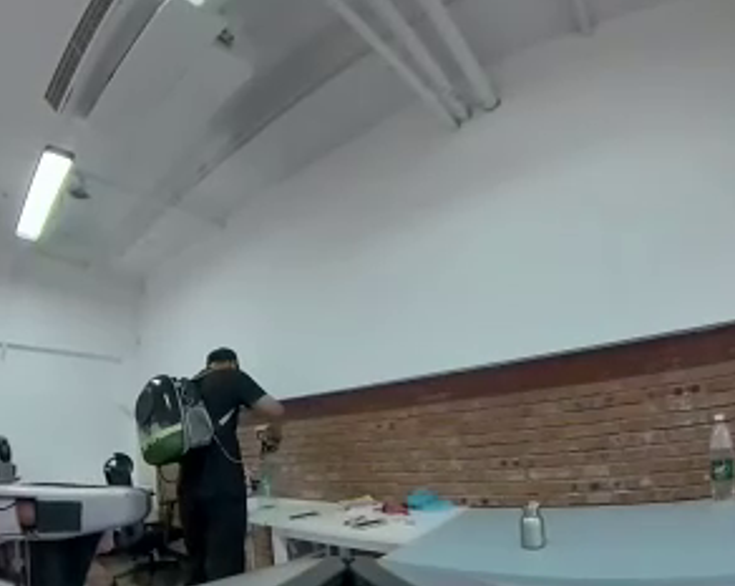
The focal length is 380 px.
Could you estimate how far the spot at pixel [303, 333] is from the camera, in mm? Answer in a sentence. In camera coordinates, the spot at pixel [303, 333] has a depth of 2341 millimeters.
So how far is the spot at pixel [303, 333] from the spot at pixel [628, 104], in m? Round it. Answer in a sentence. The 3D distance between the spot at pixel [303, 333] and the spot at pixel [628, 104] comes to 2.08 meters.
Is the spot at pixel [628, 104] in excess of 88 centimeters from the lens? Yes.
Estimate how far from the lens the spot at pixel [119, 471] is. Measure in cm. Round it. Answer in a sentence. Seen from the camera, the spot at pixel [119, 471] lies at a depth of 227 centimeters.
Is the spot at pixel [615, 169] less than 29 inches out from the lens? No.
